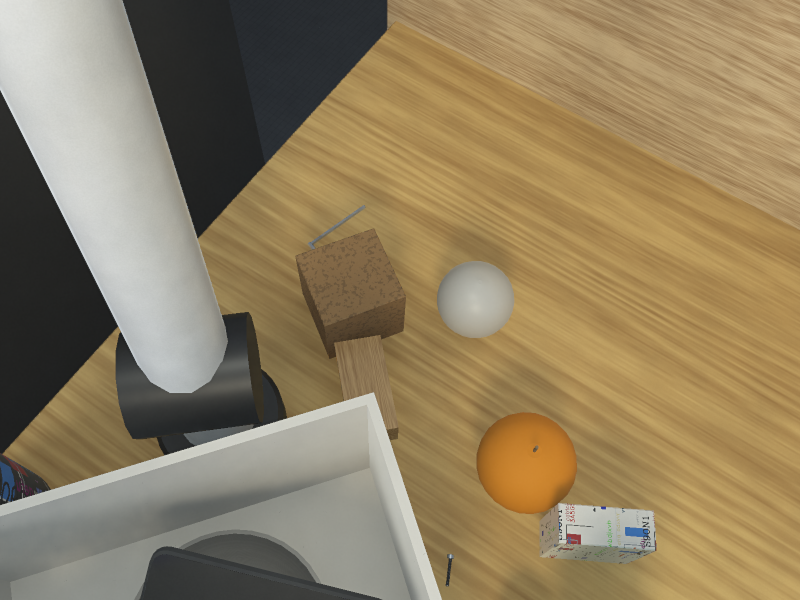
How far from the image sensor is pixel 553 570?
0.614 m

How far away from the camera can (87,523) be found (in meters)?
0.526

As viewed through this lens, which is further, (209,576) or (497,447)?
(497,447)

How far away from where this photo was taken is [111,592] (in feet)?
1.955

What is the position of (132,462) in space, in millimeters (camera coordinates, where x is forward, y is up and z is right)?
(642, -133, -219)

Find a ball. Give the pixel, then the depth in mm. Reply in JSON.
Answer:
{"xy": [475, 299], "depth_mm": 643}

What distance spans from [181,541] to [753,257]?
1.868 feet

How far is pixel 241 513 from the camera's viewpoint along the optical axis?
62.4 cm

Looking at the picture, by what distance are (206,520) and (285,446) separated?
15.3 cm

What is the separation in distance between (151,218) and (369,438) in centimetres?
23.9

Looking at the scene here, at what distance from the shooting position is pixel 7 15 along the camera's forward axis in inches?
11.38

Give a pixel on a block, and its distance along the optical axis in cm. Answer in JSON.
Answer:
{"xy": [367, 376], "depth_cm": 64.3}

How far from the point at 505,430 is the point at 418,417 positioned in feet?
0.310

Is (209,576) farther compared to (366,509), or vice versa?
(366,509)

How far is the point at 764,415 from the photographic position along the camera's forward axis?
67.3 cm

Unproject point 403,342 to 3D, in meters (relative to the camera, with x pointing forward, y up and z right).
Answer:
(0.694, -0.038, 0.003)

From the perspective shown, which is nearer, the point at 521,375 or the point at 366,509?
the point at 366,509

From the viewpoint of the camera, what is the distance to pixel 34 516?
47.7cm

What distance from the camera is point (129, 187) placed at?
36.6 cm
